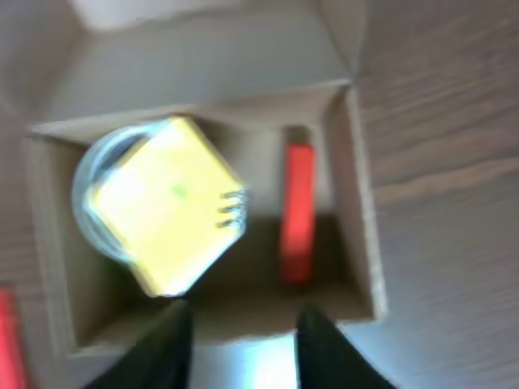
To set a sponge in the opposite half of the image from the part of the container at 359,205, should the robot put it in the right or left half? Answer: Left.
Does hugging the right side of the frame give more or less clearance from the container at 359,205 than hugging the left side? Answer: Less.
If this image were displayed mirrored, would the yellow block at 170,200 show up on the right or left half? Answer: Right.
Which half of the picture (left or right) would you mask so that the yellow block at 170,200 stays visible? Answer: Right.
